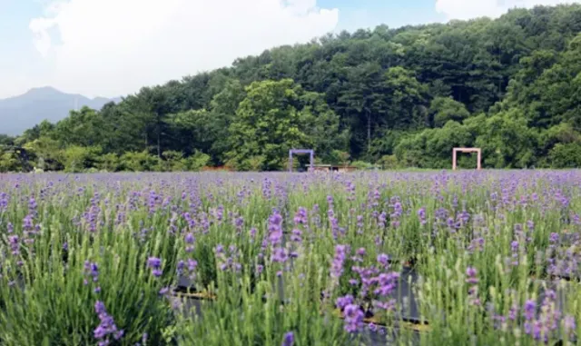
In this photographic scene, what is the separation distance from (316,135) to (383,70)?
13.5 meters

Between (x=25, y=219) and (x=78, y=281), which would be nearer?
(x=78, y=281)

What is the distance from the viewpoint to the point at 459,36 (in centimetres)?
5288

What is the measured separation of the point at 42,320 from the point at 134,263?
0.42m

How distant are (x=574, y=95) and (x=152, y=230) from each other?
123ft

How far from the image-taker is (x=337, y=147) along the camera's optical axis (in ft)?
151

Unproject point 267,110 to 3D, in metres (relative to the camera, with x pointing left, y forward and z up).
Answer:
(1.79, 40.00, 4.86)

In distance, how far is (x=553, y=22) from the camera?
48156mm

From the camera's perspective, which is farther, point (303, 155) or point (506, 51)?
point (506, 51)

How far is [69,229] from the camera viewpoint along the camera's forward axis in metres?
3.73

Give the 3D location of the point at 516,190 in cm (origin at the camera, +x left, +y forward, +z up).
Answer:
(-245, 559, -19)

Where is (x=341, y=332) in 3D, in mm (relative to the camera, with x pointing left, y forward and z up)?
(-193, 1944, -602)

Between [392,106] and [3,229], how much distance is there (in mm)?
46825

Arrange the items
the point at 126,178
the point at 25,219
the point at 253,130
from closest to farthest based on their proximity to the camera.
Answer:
the point at 25,219, the point at 126,178, the point at 253,130

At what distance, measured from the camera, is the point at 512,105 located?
3872cm

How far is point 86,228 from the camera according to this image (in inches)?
110

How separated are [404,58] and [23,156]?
38395mm

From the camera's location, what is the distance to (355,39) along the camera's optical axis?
62719 mm

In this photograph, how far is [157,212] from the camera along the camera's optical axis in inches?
158

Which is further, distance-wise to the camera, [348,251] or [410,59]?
[410,59]

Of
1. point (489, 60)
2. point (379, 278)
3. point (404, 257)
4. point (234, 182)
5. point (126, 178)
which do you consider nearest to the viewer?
point (379, 278)

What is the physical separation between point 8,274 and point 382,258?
235 cm

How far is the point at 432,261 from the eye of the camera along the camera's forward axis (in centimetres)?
237
